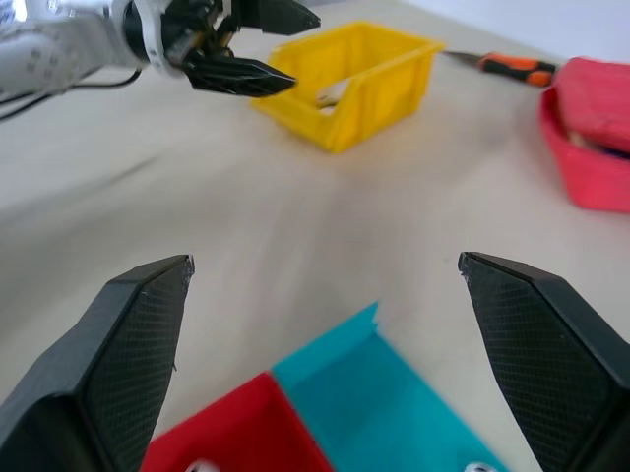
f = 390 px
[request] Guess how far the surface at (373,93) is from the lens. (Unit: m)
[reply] 0.376 meters
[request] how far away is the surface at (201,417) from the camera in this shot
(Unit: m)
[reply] 0.180 meters
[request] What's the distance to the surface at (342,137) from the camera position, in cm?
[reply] 37.7 centimeters
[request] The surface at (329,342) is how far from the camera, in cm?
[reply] 21.4 centimeters
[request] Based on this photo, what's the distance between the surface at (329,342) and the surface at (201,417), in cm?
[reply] 7.4 centimeters
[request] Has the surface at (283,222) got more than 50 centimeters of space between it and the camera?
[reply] Nope
